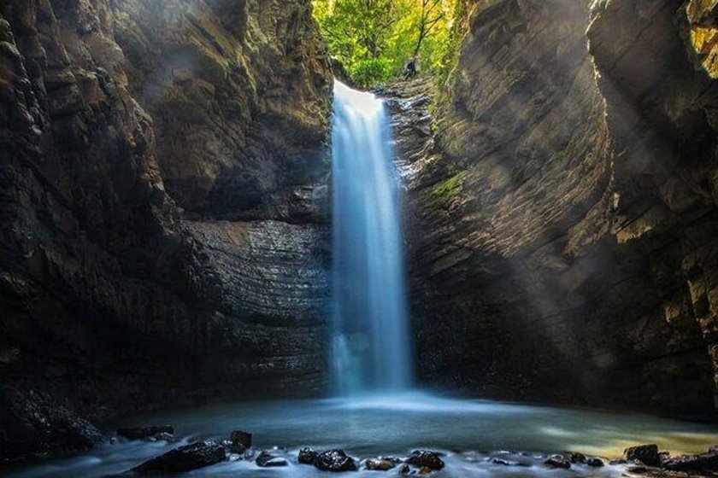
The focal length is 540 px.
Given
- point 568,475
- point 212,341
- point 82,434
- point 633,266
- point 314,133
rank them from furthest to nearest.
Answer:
point 314,133, point 212,341, point 633,266, point 82,434, point 568,475

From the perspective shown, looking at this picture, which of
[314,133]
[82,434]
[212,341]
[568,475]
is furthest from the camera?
[314,133]

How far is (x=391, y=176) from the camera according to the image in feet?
63.0

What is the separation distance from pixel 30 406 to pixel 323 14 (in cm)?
2881

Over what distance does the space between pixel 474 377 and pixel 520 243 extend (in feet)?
13.3

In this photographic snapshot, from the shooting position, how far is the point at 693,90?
803cm

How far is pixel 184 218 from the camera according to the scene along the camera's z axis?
15.5 metres

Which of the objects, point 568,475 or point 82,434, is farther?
point 82,434

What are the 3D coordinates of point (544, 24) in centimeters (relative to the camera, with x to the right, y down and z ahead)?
(463, -537, 1359)

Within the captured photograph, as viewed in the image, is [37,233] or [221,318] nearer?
[37,233]

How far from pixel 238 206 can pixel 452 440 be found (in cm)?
1089

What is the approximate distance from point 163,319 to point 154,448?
438cm

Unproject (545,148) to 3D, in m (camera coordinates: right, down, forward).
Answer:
(4.67, -2.26, 13.60)

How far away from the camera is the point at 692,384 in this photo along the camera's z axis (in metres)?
10.5

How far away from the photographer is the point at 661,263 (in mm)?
10500

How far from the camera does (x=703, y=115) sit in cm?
819

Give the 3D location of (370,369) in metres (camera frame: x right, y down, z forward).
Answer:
(0.35, 3.96, 16.50)

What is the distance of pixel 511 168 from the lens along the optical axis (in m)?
14.7

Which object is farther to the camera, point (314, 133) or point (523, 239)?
point (314, 133)

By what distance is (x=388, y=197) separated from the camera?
61.1 feet

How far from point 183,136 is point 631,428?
12721 millimetres

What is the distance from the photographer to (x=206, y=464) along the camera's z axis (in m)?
7.32

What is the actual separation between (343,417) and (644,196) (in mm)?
7477
